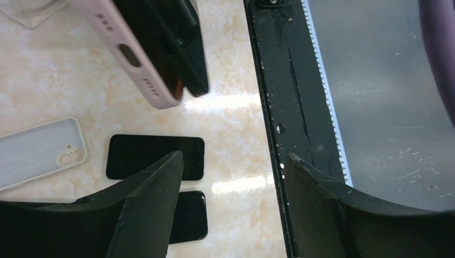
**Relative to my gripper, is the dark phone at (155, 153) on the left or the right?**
Left for the dark phone at (155, 153).

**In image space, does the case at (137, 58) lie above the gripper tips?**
Yes.

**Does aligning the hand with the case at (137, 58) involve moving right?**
No.

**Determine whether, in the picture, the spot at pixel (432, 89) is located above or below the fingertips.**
The spot at pixel (432, 89) appears above the fingertips in the picture.

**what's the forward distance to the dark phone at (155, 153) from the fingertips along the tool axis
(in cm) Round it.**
Around 12 cm forward.

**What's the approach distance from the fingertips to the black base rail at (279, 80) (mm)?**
Approx. 270 mm.

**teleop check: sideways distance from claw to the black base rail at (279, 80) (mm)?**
Probably 90 mm right.

